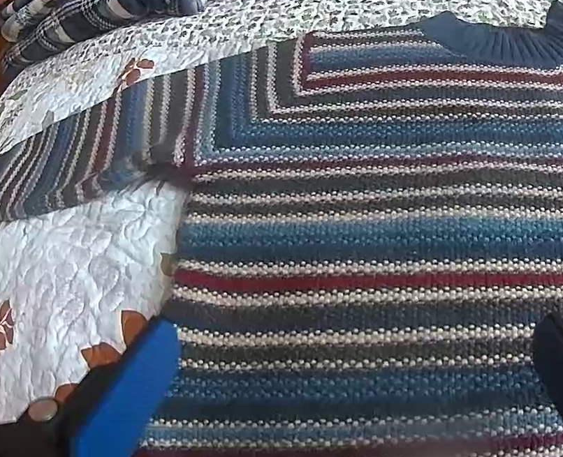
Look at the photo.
### From where the camera is, is the surface at 408,387 the more distant one compared to the surface at 506,131? Yes or no?
No.

### Tell which is farther away: the surface at 489,398 or the surface at 309,42.
surface at 309,42

### Do you see a striped knit sweater anywhere? Yes or no?
Yes.

